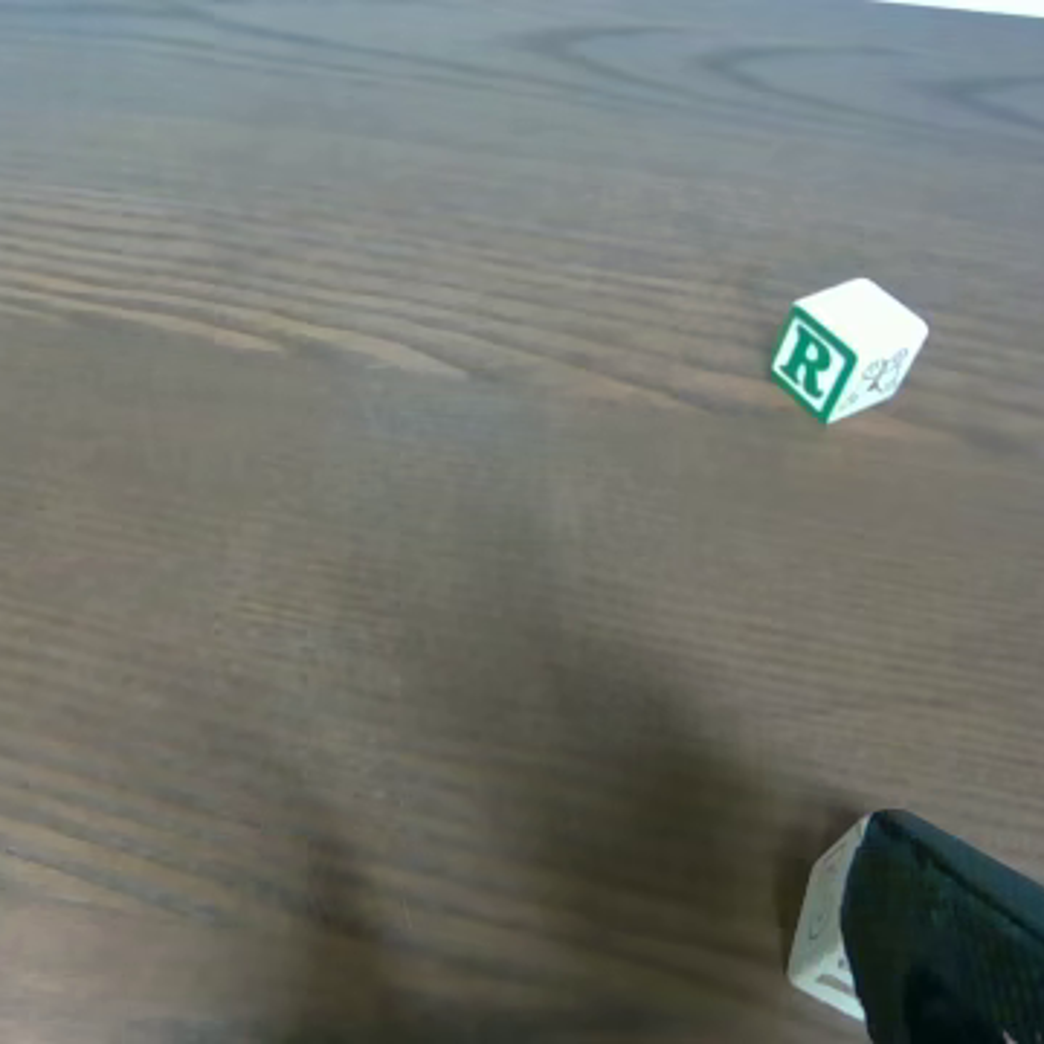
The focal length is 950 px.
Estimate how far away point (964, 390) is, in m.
0.314
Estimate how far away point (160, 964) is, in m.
0.196
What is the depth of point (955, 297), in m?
0.347
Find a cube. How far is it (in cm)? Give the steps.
Location: (854, 334)
Endpoints: (801, 404), (886, 295)
Span in the image = √((886 − 801)² + (404 − 295)²) = 138 px
Physical span ≈ 4.2 cm
Distance = focal length × physical span / span in the image = 950 × 4.2 / 138 = 28.9 cm
